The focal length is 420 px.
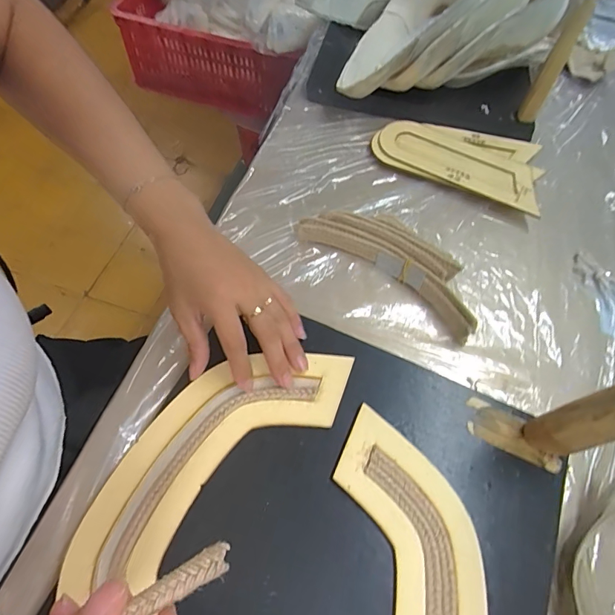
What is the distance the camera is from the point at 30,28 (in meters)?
0.298

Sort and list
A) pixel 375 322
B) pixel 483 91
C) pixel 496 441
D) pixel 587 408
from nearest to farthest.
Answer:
1. pixel 587 408
2. pixel 496 441
3. pixel 375 322
4. pixel 483 91

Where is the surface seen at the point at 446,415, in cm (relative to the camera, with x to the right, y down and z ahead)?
(11.3, 8.8, 34.3)

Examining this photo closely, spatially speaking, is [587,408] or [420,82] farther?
[420,82]

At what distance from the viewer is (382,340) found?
1.291ft

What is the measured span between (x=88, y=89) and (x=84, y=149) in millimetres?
44

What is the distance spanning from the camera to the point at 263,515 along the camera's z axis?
29.8 centimetres

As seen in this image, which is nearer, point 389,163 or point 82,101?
point 82,101

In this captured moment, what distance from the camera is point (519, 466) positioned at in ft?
1.075

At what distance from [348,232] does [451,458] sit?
231 mm

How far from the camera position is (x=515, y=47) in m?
0.530

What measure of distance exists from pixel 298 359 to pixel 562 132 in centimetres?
49.2

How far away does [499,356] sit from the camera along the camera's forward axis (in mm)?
390

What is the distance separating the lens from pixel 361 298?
416 millimetres

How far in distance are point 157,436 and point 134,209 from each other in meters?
0.181

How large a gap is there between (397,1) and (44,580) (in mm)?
738

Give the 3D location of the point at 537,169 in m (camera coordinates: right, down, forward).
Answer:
(0.276, -0.165, 0.505)

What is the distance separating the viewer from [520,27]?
19.67 inches

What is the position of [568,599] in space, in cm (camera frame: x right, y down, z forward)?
(18.5, 20.6, 29.8)

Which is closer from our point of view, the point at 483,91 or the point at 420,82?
the point at 420,82

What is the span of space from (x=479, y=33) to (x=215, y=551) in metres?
0.560

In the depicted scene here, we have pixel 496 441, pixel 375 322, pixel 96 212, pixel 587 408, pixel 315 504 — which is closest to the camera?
pixel 587 408

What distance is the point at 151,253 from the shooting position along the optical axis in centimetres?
130.5
